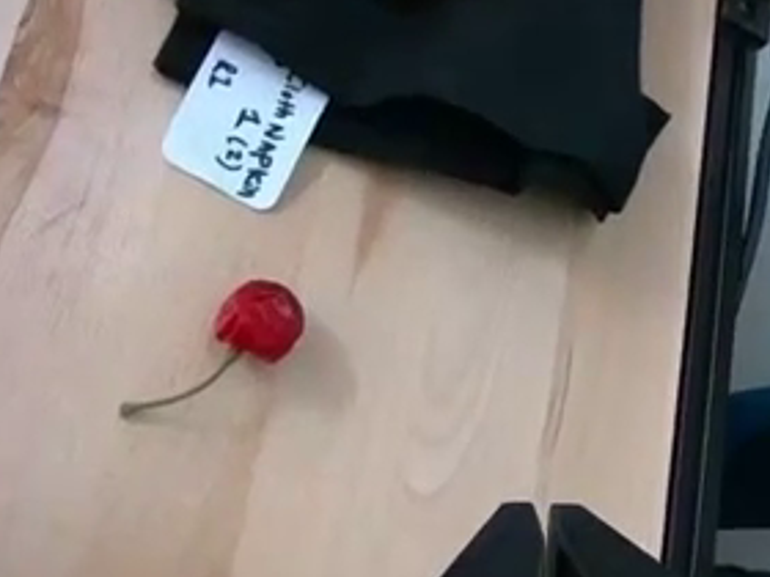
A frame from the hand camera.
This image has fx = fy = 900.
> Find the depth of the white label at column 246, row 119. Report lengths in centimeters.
~26.1 centimeters
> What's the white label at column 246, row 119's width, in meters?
~0.037 meters
